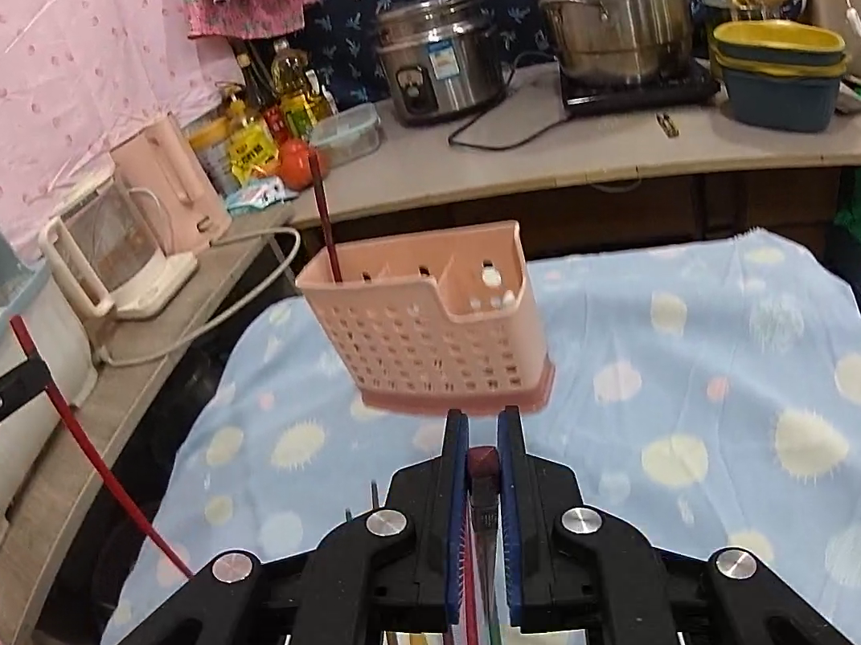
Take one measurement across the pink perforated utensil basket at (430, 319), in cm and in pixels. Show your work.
True span: about 16.0 cm
Edge pixels: (412, 234), (437, 413)
Span in pixels = sqrt((437 - 412)^2 + (413 - 234)^2) = 181 px
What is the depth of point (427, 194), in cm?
74.1
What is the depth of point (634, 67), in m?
0.760
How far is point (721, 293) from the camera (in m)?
0.418
